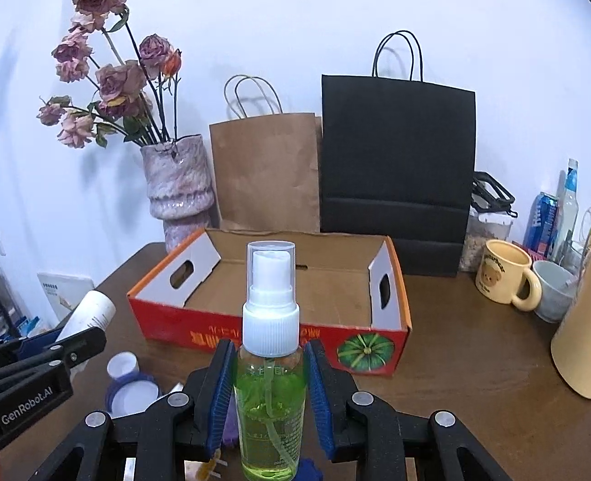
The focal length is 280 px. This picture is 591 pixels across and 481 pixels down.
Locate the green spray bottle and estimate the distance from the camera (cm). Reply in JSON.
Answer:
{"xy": [270, 401], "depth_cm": 9.1}

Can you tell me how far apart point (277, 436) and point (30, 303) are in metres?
1.609

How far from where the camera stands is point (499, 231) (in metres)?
0.412

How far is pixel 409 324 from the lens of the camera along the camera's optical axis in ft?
0.806

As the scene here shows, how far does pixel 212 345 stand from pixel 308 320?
0.426 feet

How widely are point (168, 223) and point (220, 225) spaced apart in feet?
0.408

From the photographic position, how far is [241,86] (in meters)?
0.483

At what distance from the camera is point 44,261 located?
0.776m

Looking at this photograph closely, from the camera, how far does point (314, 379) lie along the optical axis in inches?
3.41

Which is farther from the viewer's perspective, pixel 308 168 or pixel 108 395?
pixel 308 168

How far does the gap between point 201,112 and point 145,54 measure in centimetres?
22.2

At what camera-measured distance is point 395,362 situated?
25.7 cm

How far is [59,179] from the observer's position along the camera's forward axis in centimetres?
61.8

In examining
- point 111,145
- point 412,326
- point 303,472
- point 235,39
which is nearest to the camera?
point 303,472

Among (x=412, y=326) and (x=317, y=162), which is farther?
(x=317, y=162)

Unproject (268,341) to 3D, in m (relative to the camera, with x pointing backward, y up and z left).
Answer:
(-0.095, -0.036, 0.009)

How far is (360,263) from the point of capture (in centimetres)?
46.2

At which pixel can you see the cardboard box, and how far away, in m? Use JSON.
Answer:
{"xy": [335, 292], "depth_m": 0.417}

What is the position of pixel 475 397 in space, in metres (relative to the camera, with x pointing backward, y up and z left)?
(-0.224, -0.162, -0.204)
